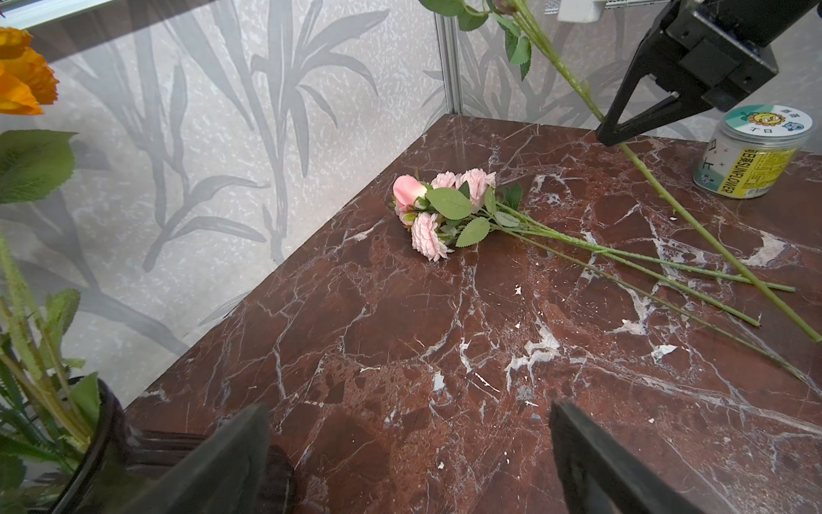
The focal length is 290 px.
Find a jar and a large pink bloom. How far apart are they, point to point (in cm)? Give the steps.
Jar: at (746, 174), depth ≈ 37.9 cm
Large pink bloom: at (426, 243), depth ≈ 42.8 cm
Offset in the image plane ≈ 42.9 cm
Depth offset = 42.8 − 37.9 = 4.9 cm
Total distance = √(offset in the image plane² + depth offset²) = √(42.9² + 4.9²) = 43.2 cm
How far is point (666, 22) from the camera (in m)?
0.206
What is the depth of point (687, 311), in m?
0.328
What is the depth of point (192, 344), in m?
0.485
